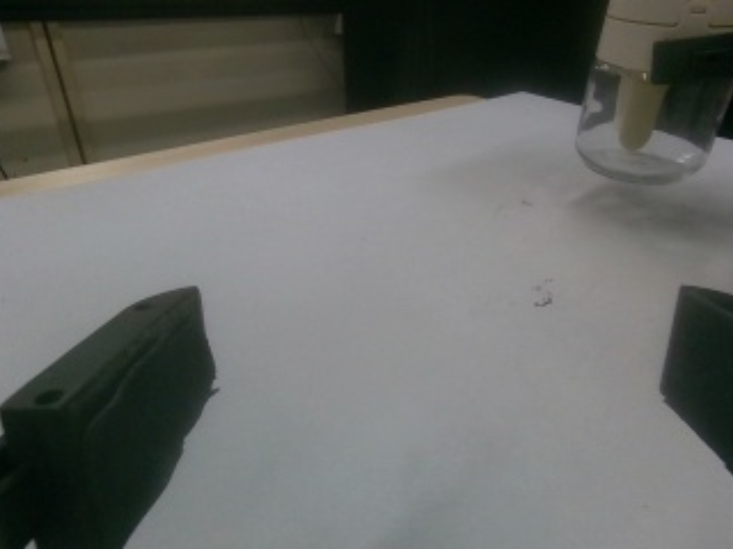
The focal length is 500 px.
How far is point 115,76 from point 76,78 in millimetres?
97

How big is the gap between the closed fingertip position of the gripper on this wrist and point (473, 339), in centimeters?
12.8

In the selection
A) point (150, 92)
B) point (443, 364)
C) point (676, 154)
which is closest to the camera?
point (443, 364)

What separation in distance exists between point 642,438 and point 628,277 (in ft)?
0.409

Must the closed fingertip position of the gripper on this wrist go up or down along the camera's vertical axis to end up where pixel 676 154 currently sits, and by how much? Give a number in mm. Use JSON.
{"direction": "up", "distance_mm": 82}

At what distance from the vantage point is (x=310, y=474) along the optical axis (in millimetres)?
171

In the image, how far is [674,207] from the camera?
0.371m

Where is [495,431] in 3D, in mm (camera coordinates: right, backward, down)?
(50, -188, 60)

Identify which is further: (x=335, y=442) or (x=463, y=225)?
(x=463, y=225)

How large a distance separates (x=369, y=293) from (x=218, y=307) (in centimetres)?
7.7

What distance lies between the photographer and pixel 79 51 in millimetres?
1278

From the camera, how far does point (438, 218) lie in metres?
0.344

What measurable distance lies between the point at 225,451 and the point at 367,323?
0.299 ft

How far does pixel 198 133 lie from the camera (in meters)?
1.592

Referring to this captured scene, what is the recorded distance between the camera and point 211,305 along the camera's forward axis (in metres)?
0.255

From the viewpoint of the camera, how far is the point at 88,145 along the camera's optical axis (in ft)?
4.537

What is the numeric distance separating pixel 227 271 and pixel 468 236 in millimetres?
151

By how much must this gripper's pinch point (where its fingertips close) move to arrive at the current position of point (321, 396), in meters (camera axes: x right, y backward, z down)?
(-0.032, -0.089, 0.042)

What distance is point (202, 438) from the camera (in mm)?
184

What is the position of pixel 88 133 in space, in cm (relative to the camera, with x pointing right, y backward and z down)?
(-75.4, -137.2, -38.3)

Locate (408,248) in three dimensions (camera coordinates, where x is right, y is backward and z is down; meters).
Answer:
(0.027, -0.308, -0.016)

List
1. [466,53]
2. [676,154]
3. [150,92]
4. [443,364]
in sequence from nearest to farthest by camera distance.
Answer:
1. [443,364]
2. [676,154]
3. [466,53]
4. [150,92]

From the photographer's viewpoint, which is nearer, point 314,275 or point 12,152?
point 314,275

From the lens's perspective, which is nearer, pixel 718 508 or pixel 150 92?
pixel 718 508

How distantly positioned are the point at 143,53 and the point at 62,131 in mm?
301

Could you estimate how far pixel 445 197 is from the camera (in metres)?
0.375

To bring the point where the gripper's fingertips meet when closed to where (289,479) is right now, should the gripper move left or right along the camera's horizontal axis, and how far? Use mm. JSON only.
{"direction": "left", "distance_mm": 40}
